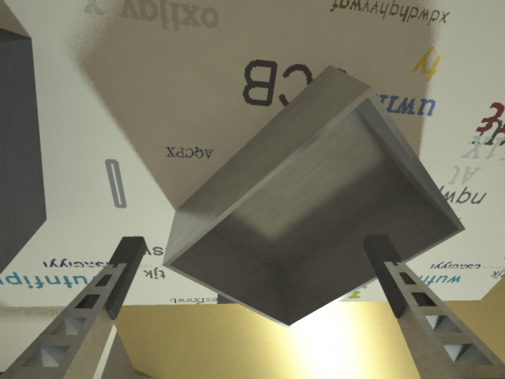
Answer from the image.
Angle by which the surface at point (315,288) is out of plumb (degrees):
0°
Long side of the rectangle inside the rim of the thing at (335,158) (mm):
142 mm
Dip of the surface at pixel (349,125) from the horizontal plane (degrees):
0°
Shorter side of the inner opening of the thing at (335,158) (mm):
117 mm
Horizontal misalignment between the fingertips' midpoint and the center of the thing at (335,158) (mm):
53 mm
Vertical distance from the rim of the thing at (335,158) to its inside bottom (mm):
50 mm
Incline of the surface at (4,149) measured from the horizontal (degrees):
90°
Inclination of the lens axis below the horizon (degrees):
55°
